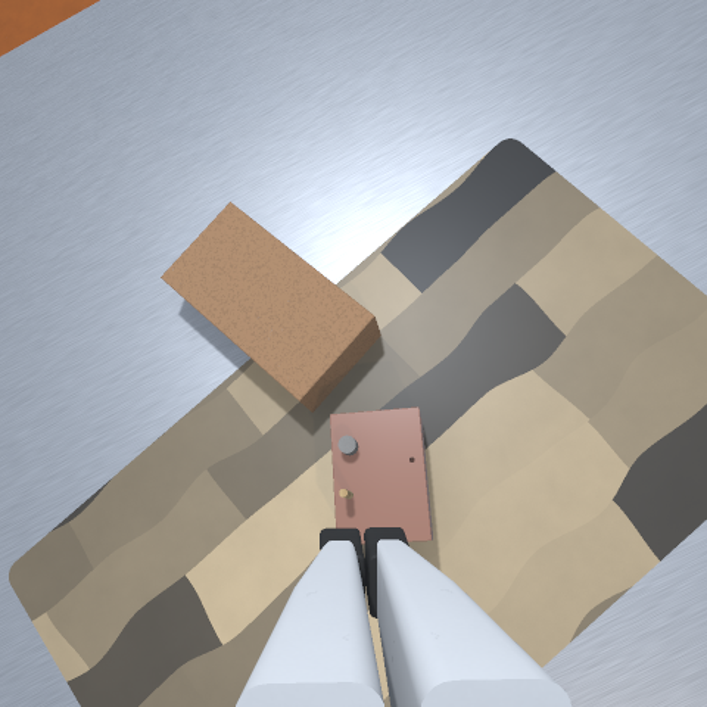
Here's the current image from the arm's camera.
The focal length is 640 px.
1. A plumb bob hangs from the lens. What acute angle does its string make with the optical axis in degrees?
~17 deg
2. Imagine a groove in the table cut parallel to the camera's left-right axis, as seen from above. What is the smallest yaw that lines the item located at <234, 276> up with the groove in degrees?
~42 deg
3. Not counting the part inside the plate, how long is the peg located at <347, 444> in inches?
~0.6 inches
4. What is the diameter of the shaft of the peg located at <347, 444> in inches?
~0.5 inches
